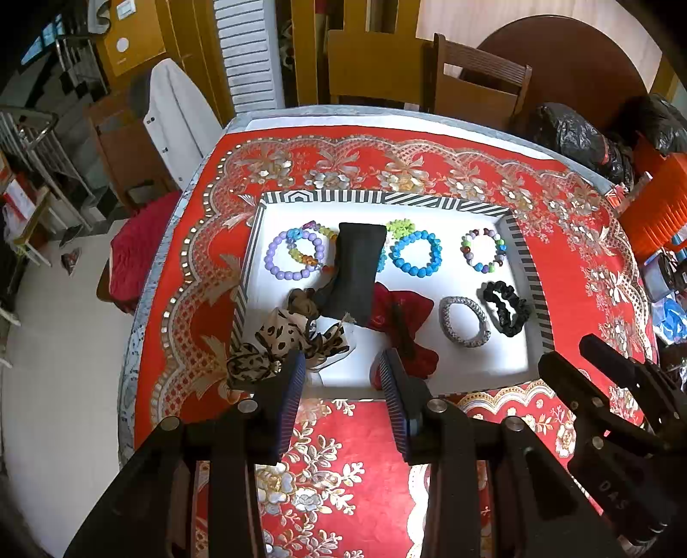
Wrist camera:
Query: How far away from the viewer does the spot at (229,396) sit?
Result: 0.227 meters
Query: How much more remote from the camera is the spot at (208,111) than the spot at (462,184)?
Result: 0.285 meters
Query: Find the real distance, not the image one, between the spot at (357,429) and the spot at (148,180).
Result: 1.023 meters
Query: What's the difference between how far the spot at (393,227) is and how far the spot at (357,429) is from the camera?
Result: 0.090 meters
Query: From this vantage point, how far off is the spot at (148,180)?
Result: 0.710 meters
Query: Need depth of the spot at (530,368) from the camera.
Result: 0.238 meters
